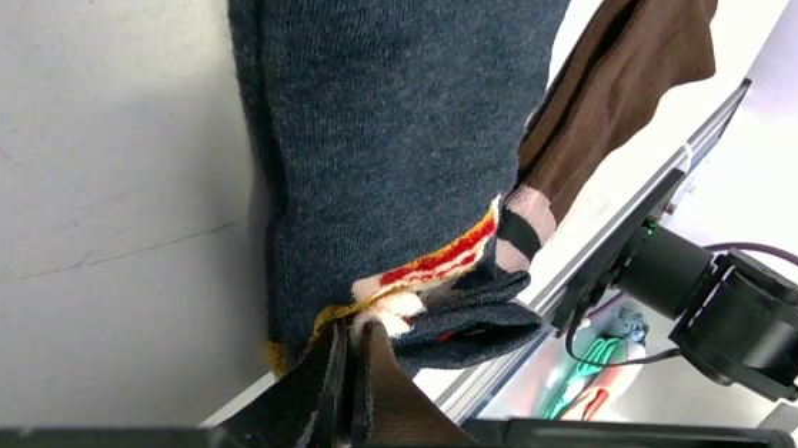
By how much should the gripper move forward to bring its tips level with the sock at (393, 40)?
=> around 0.009 metres
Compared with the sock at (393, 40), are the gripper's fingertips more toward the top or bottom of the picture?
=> bottom
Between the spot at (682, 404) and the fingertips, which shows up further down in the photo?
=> the spot at (682, 404)
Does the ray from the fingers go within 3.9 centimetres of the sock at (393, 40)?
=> no
